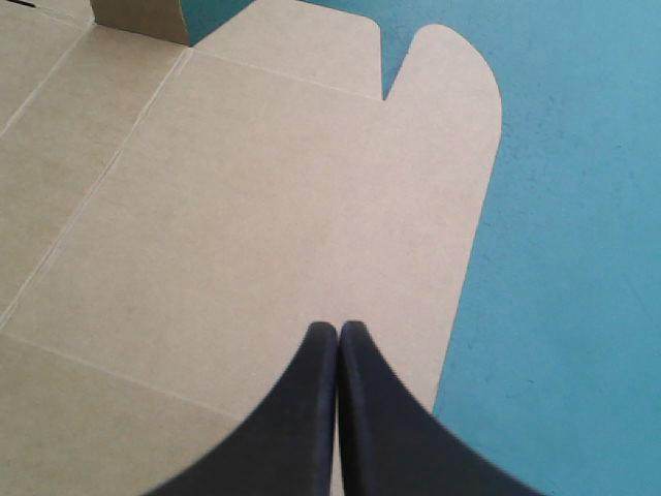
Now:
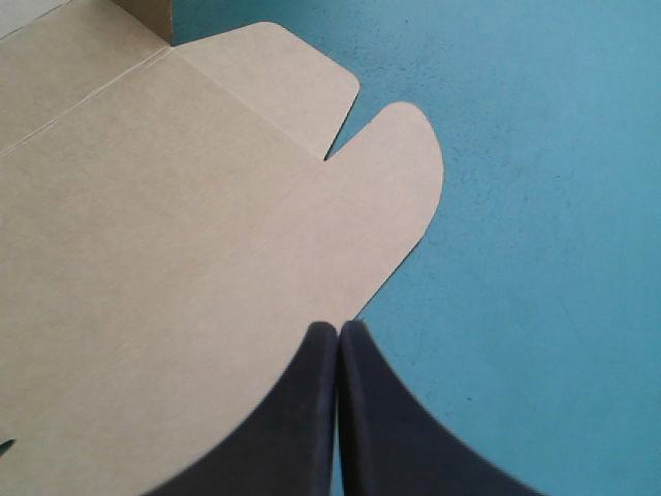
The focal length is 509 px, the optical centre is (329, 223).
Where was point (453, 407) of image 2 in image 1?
[515, 391]
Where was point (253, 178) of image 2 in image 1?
[299, 166]
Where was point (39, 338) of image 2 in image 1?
[106, 331]
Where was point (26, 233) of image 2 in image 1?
[88, 231]
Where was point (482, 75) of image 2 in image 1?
[532, 45]
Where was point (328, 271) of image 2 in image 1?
[379, 256]
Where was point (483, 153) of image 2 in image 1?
[537, 127]
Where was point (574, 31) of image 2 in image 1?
out of view
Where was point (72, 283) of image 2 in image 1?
[133, 277]
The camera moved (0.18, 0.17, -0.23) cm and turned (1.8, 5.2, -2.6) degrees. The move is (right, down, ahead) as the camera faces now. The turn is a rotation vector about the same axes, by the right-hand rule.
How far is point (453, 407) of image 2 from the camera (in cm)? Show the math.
In image 1: (515, 391)
Lens distortion: small
Corrected for the turn = (515, 391) rotated by (-1.8, -5.2, 2.6) degrees = (458, 411)
Shift in x = 458 - 453 = 5 px, too small to triangulate
Depth ≈ 34.1 cm
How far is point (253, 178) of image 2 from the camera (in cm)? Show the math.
In image 1: (299, 166)
Lens distortion: small
Corrected for the turn = (299, 166) rotated by (-1.8, -5.2, 2.6) degrees = (255, 179)
Shift in x = 255 - 253 = 2 px, too small to triangulate
Depth ≈ 40.3 cm
